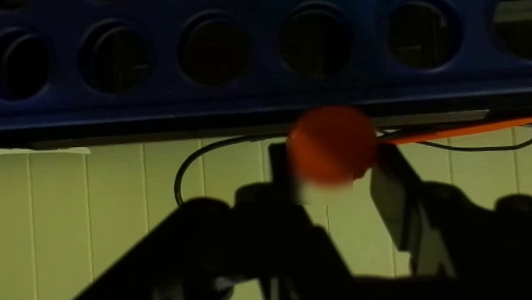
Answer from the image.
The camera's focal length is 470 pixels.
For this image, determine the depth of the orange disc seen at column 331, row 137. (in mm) 152 millimeters
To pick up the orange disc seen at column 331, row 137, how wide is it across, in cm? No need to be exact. 3 centimeters
